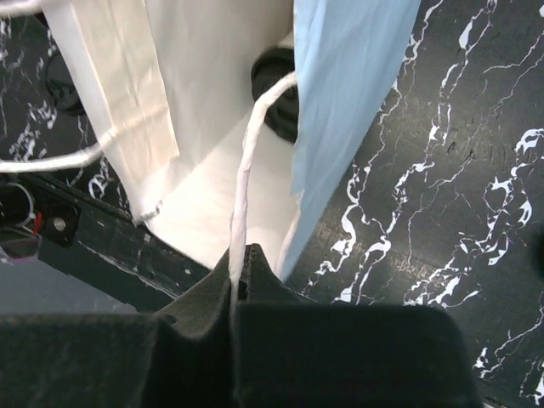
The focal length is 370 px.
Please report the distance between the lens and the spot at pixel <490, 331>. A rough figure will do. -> 42 centimetres.
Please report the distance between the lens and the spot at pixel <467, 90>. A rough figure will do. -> 39 centimetres.
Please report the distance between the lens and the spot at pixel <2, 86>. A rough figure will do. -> 54 centimetres.
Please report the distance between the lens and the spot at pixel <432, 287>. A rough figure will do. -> 43 centimetres.
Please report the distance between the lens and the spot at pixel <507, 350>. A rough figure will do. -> 42 centimetres.
